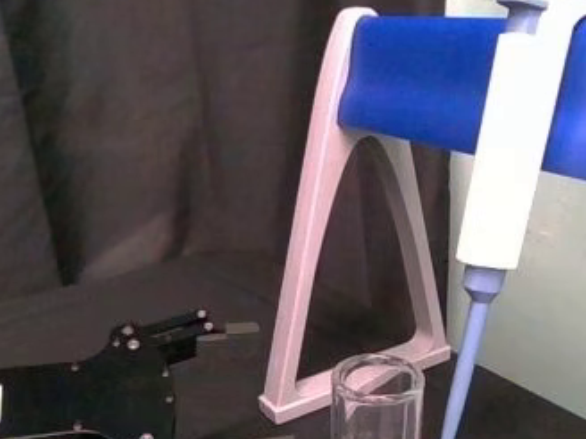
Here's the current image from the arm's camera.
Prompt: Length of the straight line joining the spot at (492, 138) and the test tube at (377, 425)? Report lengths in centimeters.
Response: ~20.8 cm

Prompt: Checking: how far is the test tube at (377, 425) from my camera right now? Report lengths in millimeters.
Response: Roughly 129 mm from the viewpoint.

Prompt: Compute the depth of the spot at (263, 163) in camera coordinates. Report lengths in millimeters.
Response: Its depth is about 825 mm.

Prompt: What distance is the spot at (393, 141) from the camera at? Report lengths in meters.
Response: Its depth is about 0.490 m.

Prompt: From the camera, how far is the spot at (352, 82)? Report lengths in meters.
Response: Depth: 0.449 m.

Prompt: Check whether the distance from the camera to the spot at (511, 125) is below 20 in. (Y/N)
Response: Y

